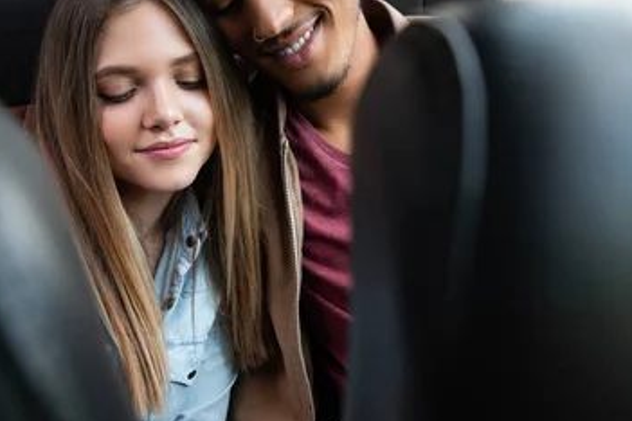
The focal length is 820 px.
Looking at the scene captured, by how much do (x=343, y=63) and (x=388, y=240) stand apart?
0.66 meters

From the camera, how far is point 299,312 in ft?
3.20

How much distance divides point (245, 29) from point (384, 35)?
0.23 metres

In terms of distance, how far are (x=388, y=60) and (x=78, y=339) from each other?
18 centimetres

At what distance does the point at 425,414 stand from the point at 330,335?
0.60 metres

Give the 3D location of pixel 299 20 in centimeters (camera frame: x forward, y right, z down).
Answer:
(98, -2, -23)

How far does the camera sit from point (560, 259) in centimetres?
34

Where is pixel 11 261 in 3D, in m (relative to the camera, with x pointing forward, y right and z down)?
(0.30, -0.11, 0.02)

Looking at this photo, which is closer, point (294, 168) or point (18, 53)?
point (294, 168)

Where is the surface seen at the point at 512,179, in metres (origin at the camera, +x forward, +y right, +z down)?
(0.33, 0.08, -0.01)

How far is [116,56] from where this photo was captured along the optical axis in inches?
33.0

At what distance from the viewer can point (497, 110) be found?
1.10 feet

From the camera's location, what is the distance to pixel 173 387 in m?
0.91

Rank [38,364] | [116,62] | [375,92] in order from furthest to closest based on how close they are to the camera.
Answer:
[116,62] → [375,92] → [38,364]

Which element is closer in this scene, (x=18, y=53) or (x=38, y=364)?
(x=38, y=364)

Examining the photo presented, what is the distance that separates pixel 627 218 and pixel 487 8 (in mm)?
108

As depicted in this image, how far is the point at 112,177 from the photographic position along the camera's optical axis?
2.80ft

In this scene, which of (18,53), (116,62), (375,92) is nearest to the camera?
(375,92)

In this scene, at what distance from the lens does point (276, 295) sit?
94 centimetres

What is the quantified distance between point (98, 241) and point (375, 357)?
0.52m

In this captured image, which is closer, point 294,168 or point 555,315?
point 555,315

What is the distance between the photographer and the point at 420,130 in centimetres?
35

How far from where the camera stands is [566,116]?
335 millimetres
